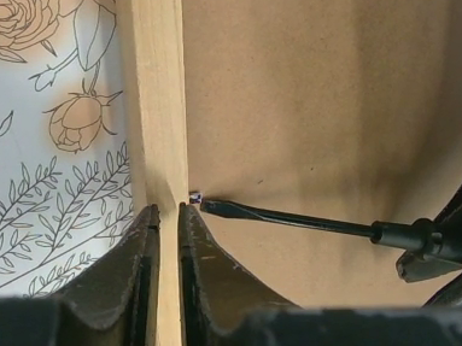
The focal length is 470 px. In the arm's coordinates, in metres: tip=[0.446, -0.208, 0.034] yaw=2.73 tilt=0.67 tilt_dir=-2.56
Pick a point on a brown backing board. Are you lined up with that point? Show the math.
Brown backing board: pixel (355, 64)
Where the gripper would land, going straight down: (147, 198)
Gap right in the image ≈ 0.083 m
Gap up in the image ≈ 0.042 m
Image right, in the arm's axes = (cos(yaw), sin(yaw)) = (cos(2.73), sin(2.73)) = (-0.916, 0.400)
Image up, in the arm's axes = (-sin(yaw), cos(yaw)) = (-0.400, -0.916)
Move = gap right * image right + gap up * image up = 0.083 * (-0.916, 0.400) + 0.042 * (-0.400, -0.916) = (-0.093, -0.005) m
Goal = tip + move = (0.446, -0.208) + (-0.093, -0.005) = (0.353, -0.213) m
Length of the move = sqrt((-0.093)^2 + (-0.005)^2) = 0.093 m
Lined up (within 0.02 m)? 0.093 >= 0.02, so no
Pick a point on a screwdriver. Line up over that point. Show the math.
Screwdriver: pixel (460, 245)
Where the gripper would land, going straight down: (147, 198)
Gap right in the image ≈ 0.115 m
Gap up in the image ≈ -0.025 m
Image right, in the arm's axes = (cos(yaw), sin(yaw)) = (cos(2.73), sin(2.73)) = (-0.916, 0.400)
Image up, in the arm's axes = (-sin(yaw), cos(yaw)) = (-0.400, -0.916)
Move = gap right * image right + gap up * image up = 0.115 * (-0.916, 0.400) + (-0.025) * (-0.400, -0.916) = (-0.095, 0.069) m
Goal = tip + move = (0.446, -0.208) + (-0.095, 0.069) = (0.351, -0.139) m
Length of the move = sqrt((-0.095)^2 + 0.069^2) = 0.117 m
Already lined up (within 0.02 m)? 0.117 >= 0.02, so no
